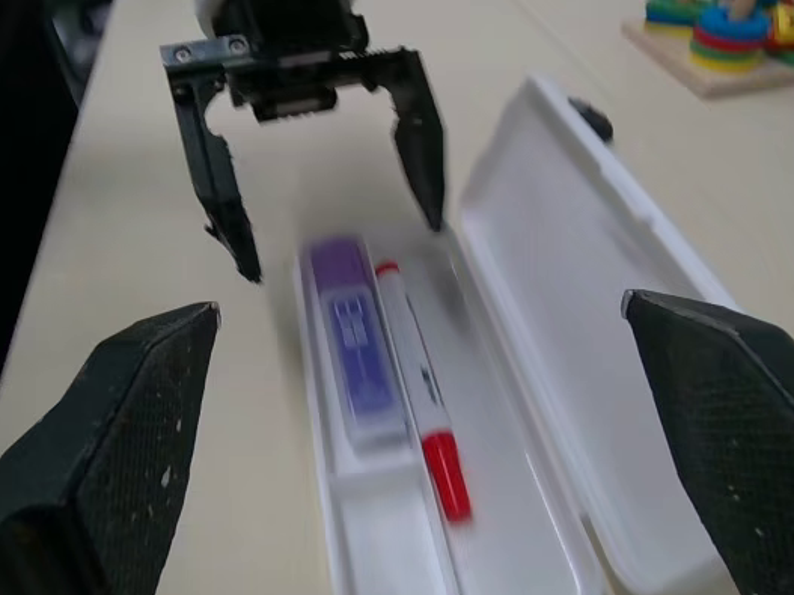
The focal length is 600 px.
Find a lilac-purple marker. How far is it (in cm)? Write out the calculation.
Location: (371, 402)
Edge pixels: (329, 347), (382, 335)
Size in pixels = √((382 - 329)² + (347 - 335)²) = 54 px
Physical size ≈ 2.5 cm
Depth = focal length · physical size / size in pixels = 600 · 2.5 / 54 = 27.8 cm
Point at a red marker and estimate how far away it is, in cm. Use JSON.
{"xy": [431, 421], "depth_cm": 25.0}
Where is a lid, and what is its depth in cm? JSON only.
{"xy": [562, 232], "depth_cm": 23.5}
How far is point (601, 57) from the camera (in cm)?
48.8
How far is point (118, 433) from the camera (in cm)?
6.4
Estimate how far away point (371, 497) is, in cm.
23.1
